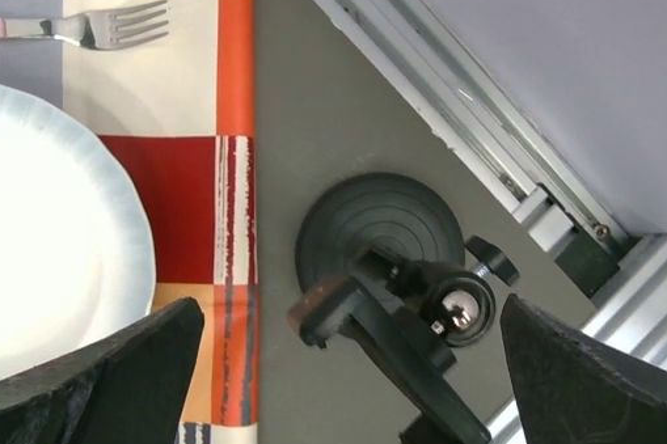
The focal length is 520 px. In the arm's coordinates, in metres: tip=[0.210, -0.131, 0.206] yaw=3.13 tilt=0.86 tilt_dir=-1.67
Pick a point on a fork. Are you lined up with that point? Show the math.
Fork: pixel (112, 29)
Spot straight below the gripper: (350, 304)
Gap right in the picture ~ -0.134 m
Gap up in the picture ~ 0.145 m
Picture right, in the arm's axes = (cos(yaw), sin(yaw)) = (cos(3.13), sin(3.13)) = (-1.000, 0.012)
Picture up, in the arm's axes = (-sin(yaw), cos(yaw)) = (-0.012, -1.000)
Move = gap right * picture right + gap up * picture up = -0.134 * (-1.000, 0.012) + 0.145 * (-0.012, -1.000) = (0.132, -0.147) m
New position = tip + move = (0.210, -0.131) + (0.132, -0.147) = (0.342, -0.278) m
Length of the move = sqrt(0.132**2 + (-0.147)**2) = 0.198 m
Lined up (within 0.02 m)? 0.198 >= 0.02, so no
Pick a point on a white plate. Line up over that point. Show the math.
White plate: pixel (51, 252)
Spot straight below the gripper: (350, 304)
Gap right in the picture ~ -0.165 m
Gap up in the picture ~ 0.008 m
Picture right, in the arm's axes = (cos(yaw), sin(yaw)) = (cos(3.13), sin(3.13)) = (-1.000, 0.012)
Picture up, in the arm's axes = (-sin(yaw), cos(yaw)) = (-0.012, -1.000)
Move = gap right * picture right + gap up * picture up = -0.165 * (-1.000, 0.012) + 0.008 * (-0.012, -1.000) = (0.165, -0.010) m
New position = tip + move = (0.210, -0.131) + (0.165, -0.010) = (0.375, -0.141) m
Length of the move = sqrt(0.165**2 + (-0.010)**2) = 0.165 m
Lined up before moving (within 0.02 m)? 0.165 >= 0.02, so no
